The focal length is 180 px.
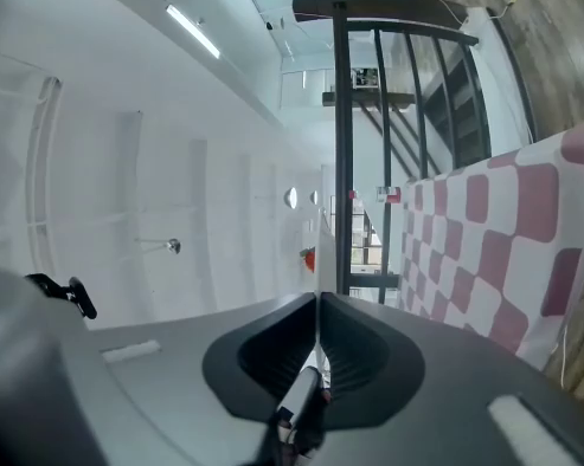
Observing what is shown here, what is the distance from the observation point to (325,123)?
3.111 m

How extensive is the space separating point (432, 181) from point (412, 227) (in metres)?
0.221

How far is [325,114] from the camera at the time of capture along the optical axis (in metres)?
3.030

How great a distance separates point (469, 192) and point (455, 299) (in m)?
0.237

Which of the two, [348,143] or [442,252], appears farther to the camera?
[348,143]

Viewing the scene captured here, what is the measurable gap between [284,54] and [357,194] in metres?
4.530

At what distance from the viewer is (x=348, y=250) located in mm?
849

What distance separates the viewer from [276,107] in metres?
3.363

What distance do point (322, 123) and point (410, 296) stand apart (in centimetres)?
351.6

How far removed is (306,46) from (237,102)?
2.583 metres

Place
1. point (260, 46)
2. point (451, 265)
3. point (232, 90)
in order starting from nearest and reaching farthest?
point (451, 265), point (232, 90), point (260, 46)

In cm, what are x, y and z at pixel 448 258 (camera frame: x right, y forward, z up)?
(36.3, 33.1, -7.2)

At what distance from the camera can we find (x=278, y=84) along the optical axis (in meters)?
3.236

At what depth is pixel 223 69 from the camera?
1.437 m

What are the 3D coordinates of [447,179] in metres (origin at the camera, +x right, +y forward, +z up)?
(0.367, 0.319, 0.121)

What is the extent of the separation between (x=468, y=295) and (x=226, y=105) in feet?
9.163

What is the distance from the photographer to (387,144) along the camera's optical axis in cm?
71.2

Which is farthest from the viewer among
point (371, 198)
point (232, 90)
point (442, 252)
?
point (232, 90)

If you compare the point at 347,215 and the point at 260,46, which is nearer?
the point at 347,215

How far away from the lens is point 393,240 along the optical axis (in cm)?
81.5

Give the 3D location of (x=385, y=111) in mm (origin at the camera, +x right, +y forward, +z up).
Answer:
(444, 677, 589)

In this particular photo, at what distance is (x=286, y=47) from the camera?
8.980 ft

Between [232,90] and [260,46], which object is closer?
[232,90]
